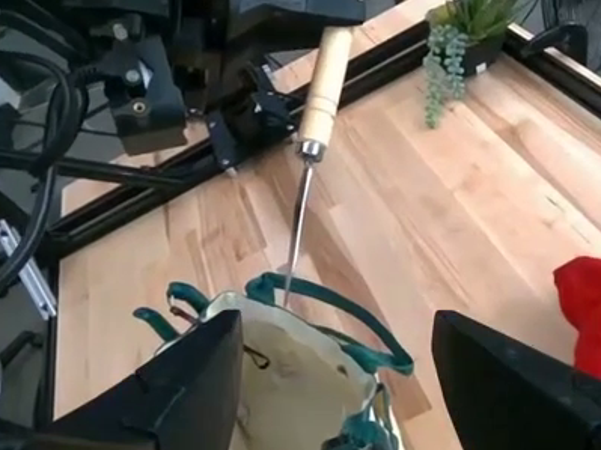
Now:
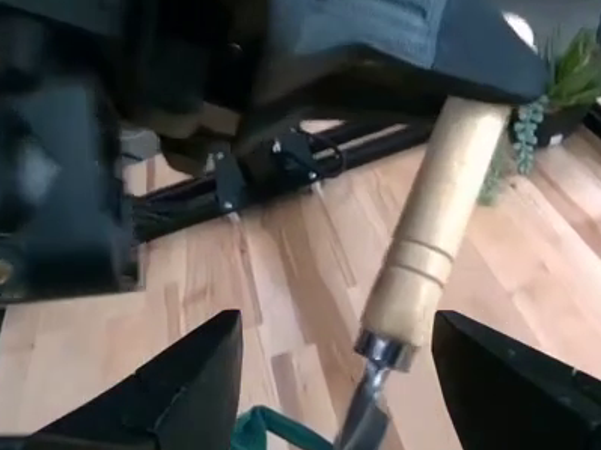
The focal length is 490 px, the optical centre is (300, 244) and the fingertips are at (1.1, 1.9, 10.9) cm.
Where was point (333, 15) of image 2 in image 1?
out of view
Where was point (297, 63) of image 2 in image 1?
[241, 18]
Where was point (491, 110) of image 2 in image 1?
[344, 29]
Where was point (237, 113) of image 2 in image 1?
[219, 53]
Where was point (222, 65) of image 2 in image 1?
[210, 30]
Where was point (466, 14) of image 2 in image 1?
out of view
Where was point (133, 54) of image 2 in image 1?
[174, 26]
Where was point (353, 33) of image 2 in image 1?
[264, 0]
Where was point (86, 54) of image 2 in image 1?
[155, 28]
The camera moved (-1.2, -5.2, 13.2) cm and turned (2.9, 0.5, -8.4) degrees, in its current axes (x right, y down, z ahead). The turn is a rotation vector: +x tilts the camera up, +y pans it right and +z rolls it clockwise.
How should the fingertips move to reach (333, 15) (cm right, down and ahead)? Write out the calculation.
In image 1: out of view, so can't triangulate
Depth by eye ~ 9.7 cm
Right of the camera = (x - centre x) * depth / focal length = (333 - 300) * 9.7 / 490 = 0.7 cm
Down from the camera = (y - centre y) * depth / focal length = (15 - 244) * 9.7 / 490 = -4.5 cm
Offset = (right, down, depth) - fingertips = (0.7, -4.5, 9.7) - (1.1, 1.9, 10.9) = (-0.4, -6.4, -1.2) cm
Between the fingers? no
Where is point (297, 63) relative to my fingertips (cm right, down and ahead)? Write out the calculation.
In image 1: (241, 18)
Lens distortion: too large to triangulate
Depth by eye ~ 9.6 cm
Right of the camera = (x - centre x) * depth / focal length = (297 - 300) * 9.6 / 490 = -0.1 cm
Down from the camera = (y - centre y) * depth / focal length = (63 - 244) * 9.6 / 490 = -3.5 cm
Offset = (right, down, depth) - fingertips = (-0.1, -3.5, 9.6) - (1.1, 1.9, 10.9) = (-1.2, -5.4, -1.3) cm
Between the fingers? no
